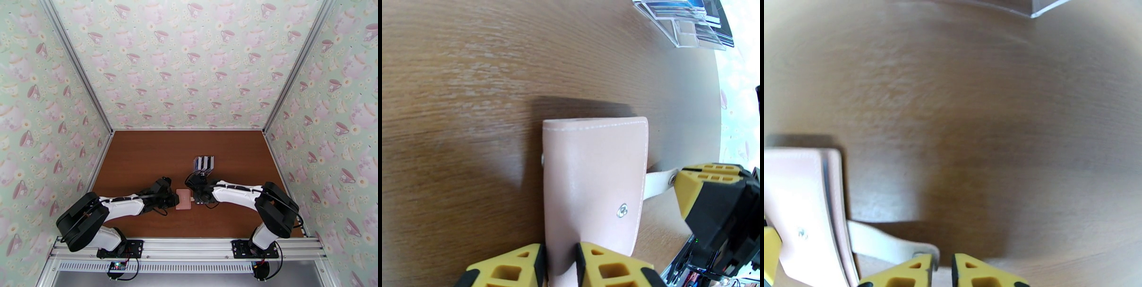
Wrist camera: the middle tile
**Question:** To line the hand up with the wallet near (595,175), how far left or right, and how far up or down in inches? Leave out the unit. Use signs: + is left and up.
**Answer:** -0.5, 1.4

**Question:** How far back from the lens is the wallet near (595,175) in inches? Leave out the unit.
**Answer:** 3.3

